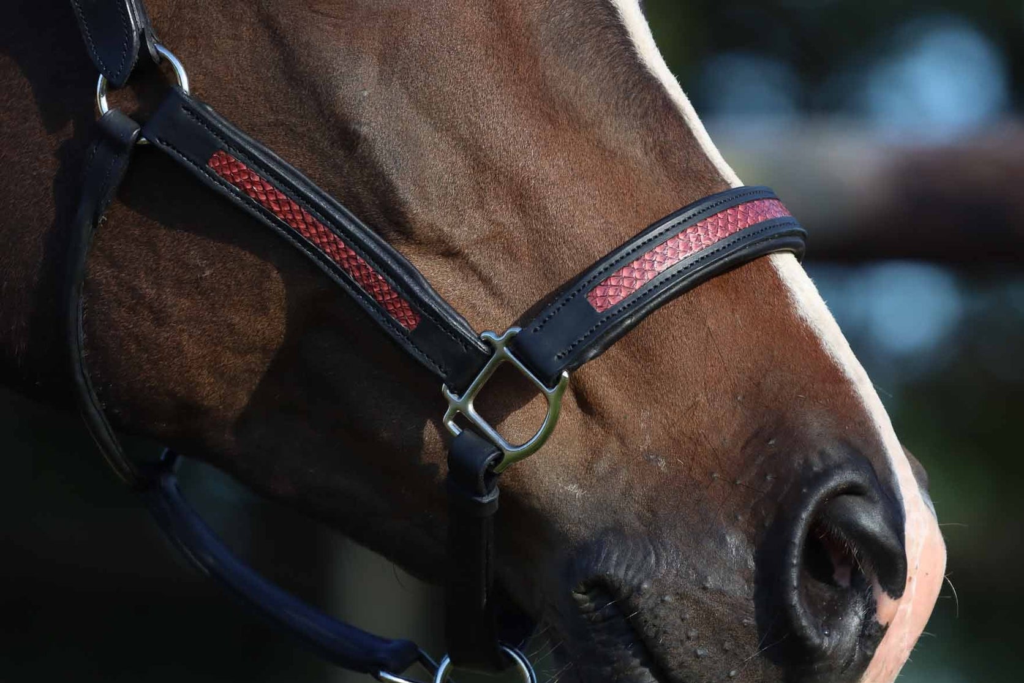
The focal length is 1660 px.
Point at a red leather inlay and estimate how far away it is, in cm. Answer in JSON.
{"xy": [315, 235], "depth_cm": 81.2}
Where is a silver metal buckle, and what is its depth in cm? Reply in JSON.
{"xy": [479, 420], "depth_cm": 80.6}
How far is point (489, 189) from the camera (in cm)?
81.6
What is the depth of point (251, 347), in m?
0.845
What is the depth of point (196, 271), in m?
0.839
